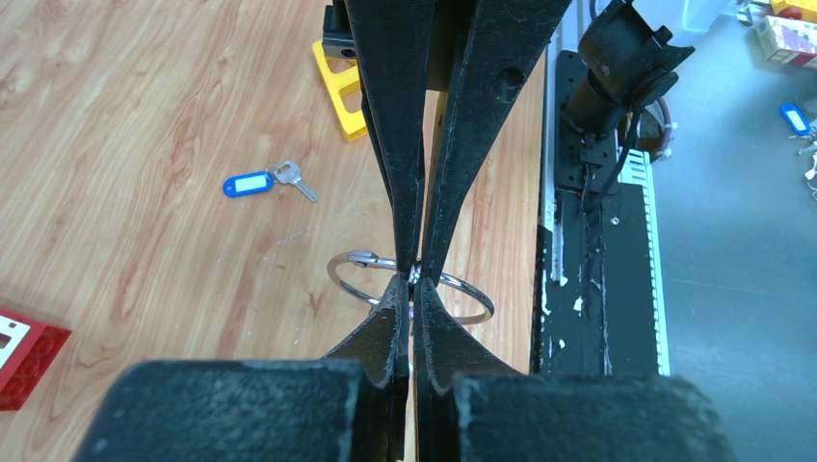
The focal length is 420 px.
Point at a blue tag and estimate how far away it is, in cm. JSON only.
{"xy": [250, 183], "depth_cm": 40.3}
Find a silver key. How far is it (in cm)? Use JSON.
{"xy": [287, 170], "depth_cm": 41.7}
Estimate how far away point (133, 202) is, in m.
0.387
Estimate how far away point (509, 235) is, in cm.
42.7
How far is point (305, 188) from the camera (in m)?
0.413
